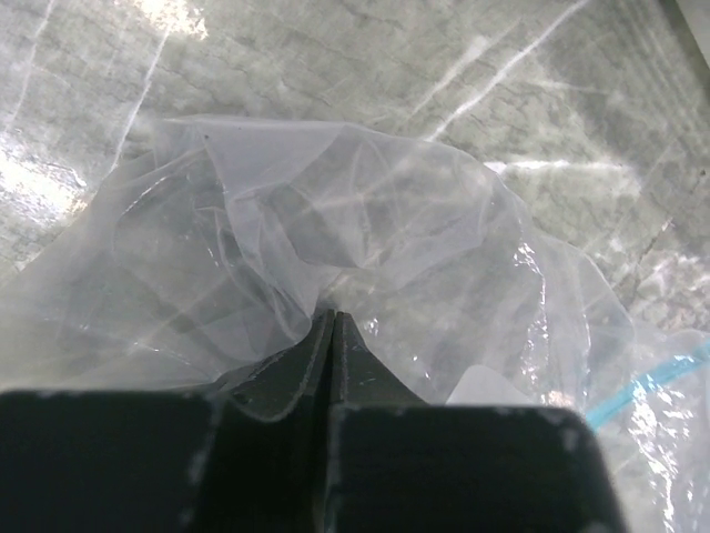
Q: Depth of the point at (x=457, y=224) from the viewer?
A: ~164 mm.
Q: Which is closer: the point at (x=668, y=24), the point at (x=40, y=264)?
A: The point at (x=40, y=264).
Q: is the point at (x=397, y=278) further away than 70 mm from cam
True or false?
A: True.
